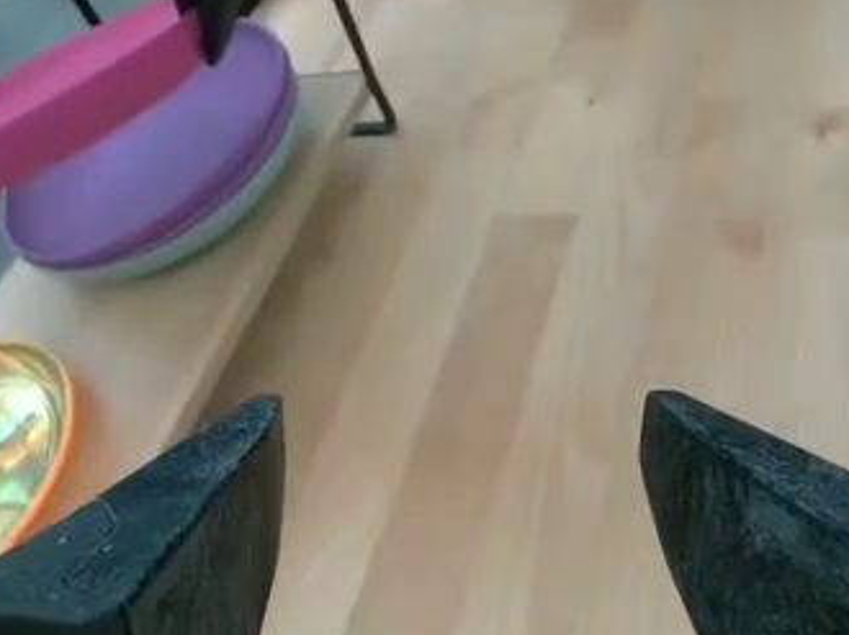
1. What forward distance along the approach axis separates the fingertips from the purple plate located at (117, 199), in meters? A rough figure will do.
0.37 meters forward.
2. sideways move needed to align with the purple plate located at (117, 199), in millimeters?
That's 167 millimeters left.
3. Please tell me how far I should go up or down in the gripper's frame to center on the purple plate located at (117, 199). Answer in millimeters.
Move 55 millimeters down.
